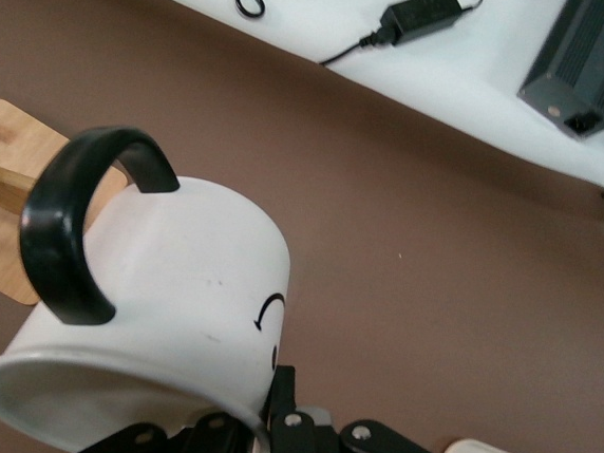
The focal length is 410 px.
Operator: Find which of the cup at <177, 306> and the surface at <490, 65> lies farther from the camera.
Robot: The surface at <490, 65>
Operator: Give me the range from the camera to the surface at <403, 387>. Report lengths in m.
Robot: Approximately 0.465m
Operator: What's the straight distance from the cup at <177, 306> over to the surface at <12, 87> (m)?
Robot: Approximately 0.446m
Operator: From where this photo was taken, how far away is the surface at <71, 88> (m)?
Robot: Approximately 0.440m
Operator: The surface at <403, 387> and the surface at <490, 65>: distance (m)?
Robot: Approximately 0.459m
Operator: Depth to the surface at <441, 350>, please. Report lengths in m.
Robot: Approximately 0.485m
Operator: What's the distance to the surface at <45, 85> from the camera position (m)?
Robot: Approximately 0.435m
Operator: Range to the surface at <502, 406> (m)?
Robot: Approximately 0.489m
